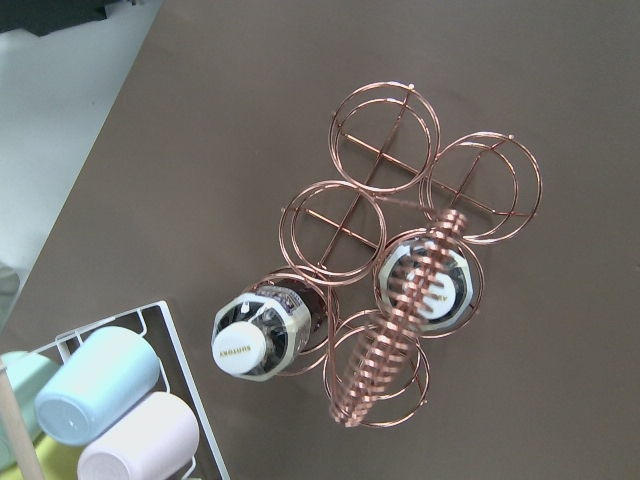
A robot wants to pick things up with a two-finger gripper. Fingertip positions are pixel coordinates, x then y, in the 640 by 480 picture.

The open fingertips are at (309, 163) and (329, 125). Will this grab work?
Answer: No

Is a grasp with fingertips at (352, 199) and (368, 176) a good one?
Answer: Yes

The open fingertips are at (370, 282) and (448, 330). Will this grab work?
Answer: Yes

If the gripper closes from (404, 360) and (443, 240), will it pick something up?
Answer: No

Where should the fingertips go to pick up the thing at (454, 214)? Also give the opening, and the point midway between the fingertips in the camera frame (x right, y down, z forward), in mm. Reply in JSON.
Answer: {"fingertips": [[356, 307], [442, 339]], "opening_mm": 60, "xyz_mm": [52, 53, 307]}

